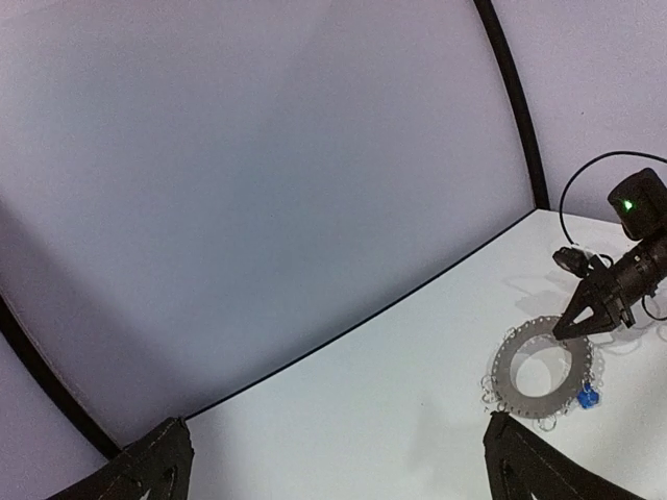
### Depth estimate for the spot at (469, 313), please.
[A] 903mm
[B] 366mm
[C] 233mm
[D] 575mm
D

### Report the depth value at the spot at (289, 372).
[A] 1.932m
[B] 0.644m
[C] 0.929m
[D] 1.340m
B

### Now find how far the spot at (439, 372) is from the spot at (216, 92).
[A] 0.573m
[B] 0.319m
A

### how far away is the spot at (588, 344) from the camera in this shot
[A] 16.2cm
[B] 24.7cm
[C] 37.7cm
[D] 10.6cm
C

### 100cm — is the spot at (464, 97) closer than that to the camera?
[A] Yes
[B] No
A

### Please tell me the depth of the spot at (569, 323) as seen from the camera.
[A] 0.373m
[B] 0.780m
A

